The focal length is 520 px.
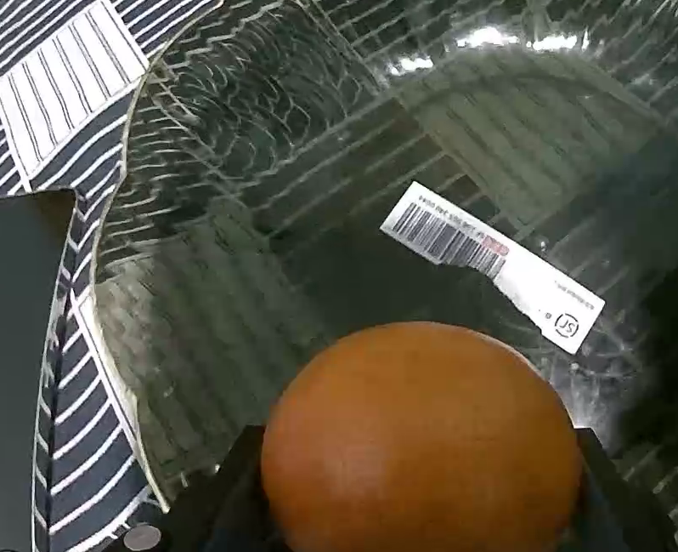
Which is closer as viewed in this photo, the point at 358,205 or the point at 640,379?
the point at 640,379

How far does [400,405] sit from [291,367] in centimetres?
8.0

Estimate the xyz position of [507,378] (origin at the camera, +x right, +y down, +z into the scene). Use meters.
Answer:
(0.030, 0.019, 0.089)

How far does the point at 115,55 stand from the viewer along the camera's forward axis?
0.691 feet

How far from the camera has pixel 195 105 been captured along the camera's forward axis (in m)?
0.184

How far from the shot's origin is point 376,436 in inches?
3.23

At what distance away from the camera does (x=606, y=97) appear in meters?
0.172

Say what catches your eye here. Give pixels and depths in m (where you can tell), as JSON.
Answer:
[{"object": "glass bowl", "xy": [216, 82]}, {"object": "orange fruit", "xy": [420, 461], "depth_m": 0.080}]

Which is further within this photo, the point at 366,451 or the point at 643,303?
the point at 643,303

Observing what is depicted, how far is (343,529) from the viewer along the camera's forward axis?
81 mm

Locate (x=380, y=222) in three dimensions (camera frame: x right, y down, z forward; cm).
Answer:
(1.3, -1.8, 17.1)

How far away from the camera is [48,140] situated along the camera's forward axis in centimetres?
20.3

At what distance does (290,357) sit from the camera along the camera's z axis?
16.1cm

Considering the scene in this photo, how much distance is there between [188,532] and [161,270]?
0.109 metres

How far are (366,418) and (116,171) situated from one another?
0.157 meters

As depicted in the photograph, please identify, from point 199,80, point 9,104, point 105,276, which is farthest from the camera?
point 9,104

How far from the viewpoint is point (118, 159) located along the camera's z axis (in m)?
0.194

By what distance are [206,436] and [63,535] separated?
68 millimetres
